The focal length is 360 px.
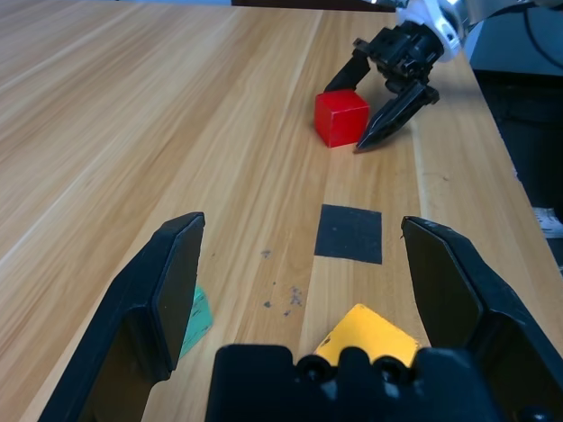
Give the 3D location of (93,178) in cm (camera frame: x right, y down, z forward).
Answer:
(-17.2, -3.0, 32.4)

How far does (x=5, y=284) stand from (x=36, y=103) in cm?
28.5

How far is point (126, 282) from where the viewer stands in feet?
0.266

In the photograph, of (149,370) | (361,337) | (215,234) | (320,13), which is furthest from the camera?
(320,13)

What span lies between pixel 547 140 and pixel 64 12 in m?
1.779

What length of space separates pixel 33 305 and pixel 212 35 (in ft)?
1.678

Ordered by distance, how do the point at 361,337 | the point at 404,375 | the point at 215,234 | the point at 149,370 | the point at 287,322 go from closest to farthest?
the point at 404,375 → the point at 149,370 → the point at 361,337 → the point at 287,322 → the point at 215,234

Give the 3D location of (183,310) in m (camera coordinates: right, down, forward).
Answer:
(-0.027, 0.027, 0.097)

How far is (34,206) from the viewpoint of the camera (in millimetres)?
299

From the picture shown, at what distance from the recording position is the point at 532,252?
0.251 meters

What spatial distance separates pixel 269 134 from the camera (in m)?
0.370

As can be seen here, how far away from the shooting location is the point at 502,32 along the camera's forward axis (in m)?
1.546

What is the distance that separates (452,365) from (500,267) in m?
0.219

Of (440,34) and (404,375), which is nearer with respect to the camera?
(404,375)

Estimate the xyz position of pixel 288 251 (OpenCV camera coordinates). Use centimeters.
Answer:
(0.6, 2.9, 25.9)

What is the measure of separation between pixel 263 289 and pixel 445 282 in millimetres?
158

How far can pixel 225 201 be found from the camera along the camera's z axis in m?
0.300

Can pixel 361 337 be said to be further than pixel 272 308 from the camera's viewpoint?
No

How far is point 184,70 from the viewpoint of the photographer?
19.43 inches

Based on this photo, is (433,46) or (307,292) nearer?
(307,292)

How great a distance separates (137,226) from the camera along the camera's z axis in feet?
0.920

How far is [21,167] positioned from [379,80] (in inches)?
16.24

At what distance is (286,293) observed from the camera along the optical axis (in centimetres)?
23.4
